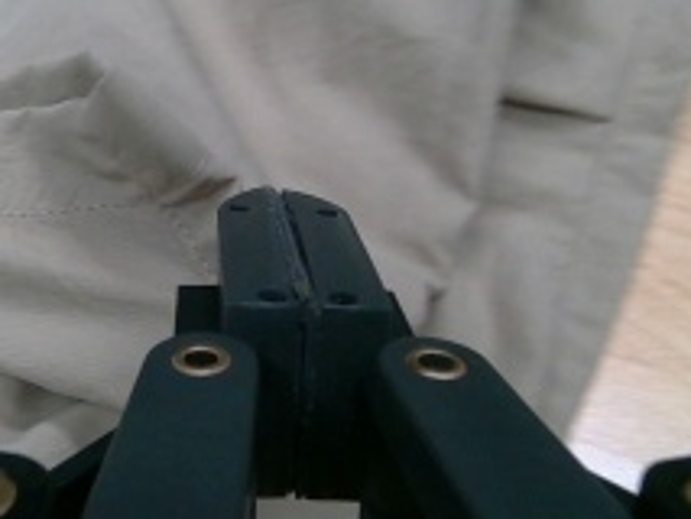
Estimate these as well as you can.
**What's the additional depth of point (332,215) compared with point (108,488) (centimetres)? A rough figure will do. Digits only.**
7

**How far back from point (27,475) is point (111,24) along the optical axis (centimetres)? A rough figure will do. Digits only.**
12

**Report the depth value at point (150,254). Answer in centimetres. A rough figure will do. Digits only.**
16

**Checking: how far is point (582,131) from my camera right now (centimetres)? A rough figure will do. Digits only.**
20

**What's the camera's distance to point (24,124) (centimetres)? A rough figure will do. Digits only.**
16

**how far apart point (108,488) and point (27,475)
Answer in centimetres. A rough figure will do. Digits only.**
1

